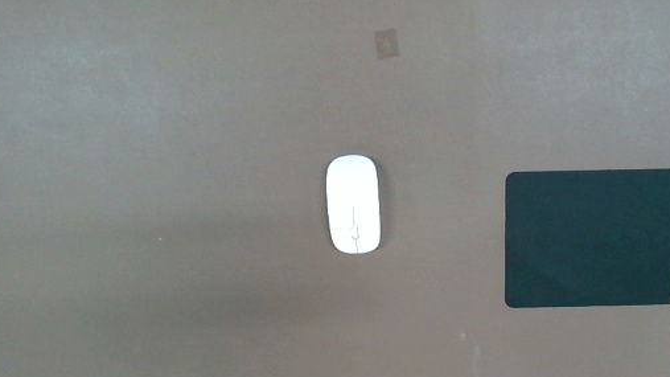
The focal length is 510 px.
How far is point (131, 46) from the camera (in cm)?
56.6
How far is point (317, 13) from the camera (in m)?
0.559
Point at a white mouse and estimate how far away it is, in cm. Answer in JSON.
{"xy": [353, 173], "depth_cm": 57.5}
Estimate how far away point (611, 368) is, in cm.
62.4
